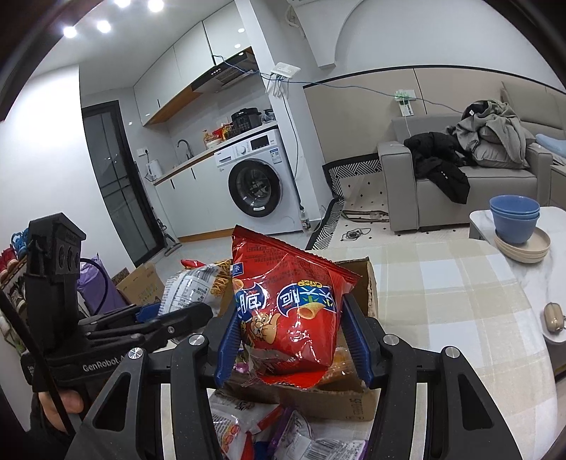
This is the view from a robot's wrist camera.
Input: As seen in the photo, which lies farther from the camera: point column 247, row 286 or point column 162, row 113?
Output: Point column 162, row 113.
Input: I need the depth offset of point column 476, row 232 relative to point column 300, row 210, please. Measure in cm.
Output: -146cm.
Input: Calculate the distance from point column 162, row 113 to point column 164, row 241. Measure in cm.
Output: 188cm.
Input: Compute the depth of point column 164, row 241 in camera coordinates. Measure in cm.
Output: 278cm.
